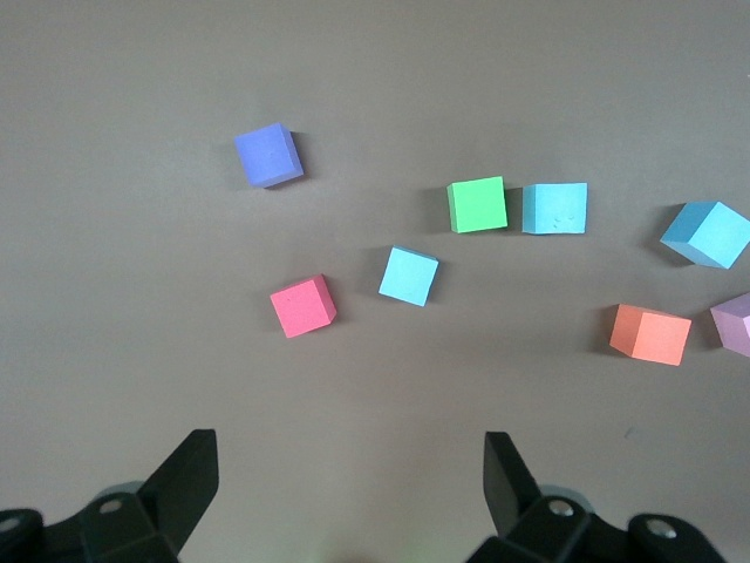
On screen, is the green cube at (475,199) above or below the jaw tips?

In the photo, the green cube at (475,199) is above the jaw tips.

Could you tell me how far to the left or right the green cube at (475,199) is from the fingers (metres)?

About 0.125 metres to the right, I think.

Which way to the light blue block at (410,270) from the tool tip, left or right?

I'm going with right.

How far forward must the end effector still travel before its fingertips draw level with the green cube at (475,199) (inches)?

15.5 inches or so.

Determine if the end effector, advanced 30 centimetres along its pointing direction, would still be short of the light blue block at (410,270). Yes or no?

yes

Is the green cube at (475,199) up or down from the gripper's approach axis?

The gripper should go up.

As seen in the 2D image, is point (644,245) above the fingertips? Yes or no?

Yes.

